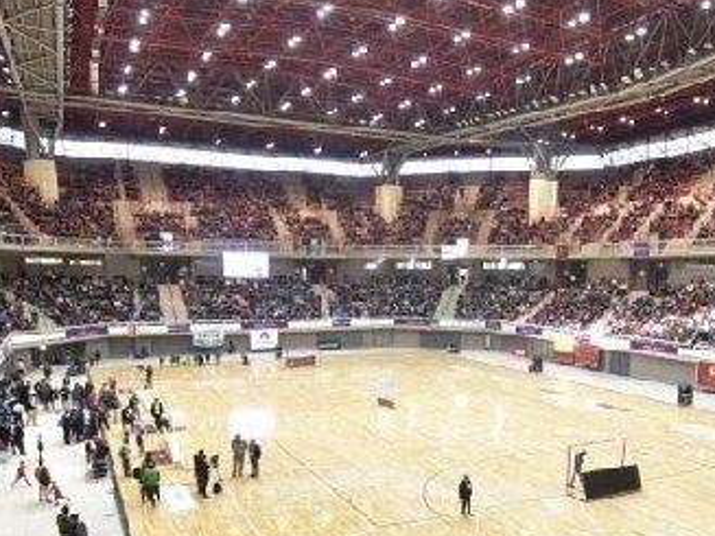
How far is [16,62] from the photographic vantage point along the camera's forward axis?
27354 mm

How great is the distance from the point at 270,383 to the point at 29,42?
1764cm

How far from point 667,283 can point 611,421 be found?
16.4 m

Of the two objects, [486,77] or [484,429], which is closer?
[484,429]

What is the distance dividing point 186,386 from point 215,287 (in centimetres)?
1468

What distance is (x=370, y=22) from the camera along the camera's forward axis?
28.3m

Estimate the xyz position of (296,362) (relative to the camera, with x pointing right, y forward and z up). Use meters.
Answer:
(-3.38, 40.09, -5.59)

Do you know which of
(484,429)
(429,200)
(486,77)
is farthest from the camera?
(429,200)

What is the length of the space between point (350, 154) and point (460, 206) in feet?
29.4

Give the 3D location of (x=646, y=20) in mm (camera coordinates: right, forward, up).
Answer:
(10336, 27603, 8428)

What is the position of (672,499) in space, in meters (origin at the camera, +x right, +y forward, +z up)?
(8.19, 17.87, -6.10)

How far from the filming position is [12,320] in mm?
35942

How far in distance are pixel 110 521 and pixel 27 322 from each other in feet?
79.6

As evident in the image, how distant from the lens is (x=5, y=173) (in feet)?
141

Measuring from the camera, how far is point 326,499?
17802mm

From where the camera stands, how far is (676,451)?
2265 cm

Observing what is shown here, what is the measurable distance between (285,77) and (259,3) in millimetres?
10048

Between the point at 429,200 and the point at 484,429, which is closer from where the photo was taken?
the point at 484,429

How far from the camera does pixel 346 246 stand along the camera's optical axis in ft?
169

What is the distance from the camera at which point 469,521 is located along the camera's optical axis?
1629 cm

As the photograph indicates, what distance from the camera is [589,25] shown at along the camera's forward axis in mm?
28487

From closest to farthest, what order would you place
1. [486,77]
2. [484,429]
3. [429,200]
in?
[484,429] < [486,77] < [429,200]
